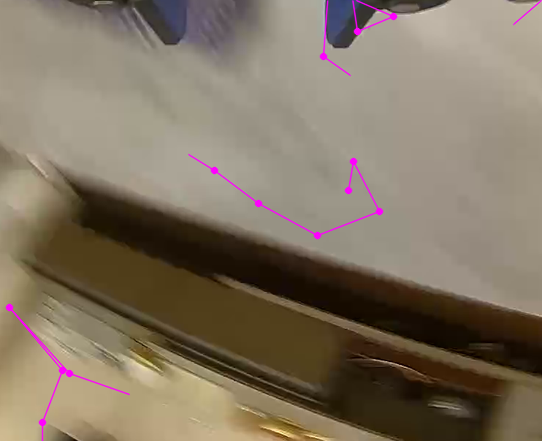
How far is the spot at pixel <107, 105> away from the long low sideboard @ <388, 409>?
1.30 m.
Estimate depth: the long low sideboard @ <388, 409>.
1.48 m.
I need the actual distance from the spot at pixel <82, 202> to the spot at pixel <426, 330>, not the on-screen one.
1.28 m.
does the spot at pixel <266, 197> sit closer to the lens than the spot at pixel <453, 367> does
Yep.
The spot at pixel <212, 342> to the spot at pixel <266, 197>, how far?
1.09 m.
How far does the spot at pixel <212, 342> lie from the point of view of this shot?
1.49 m.
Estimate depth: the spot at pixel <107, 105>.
0.46 m.
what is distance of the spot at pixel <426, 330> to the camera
1.60 m.
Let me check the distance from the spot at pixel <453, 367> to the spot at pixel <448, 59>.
1.24 m.
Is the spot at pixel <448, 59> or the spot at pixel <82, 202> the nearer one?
The spot at pixel <448, 59>.
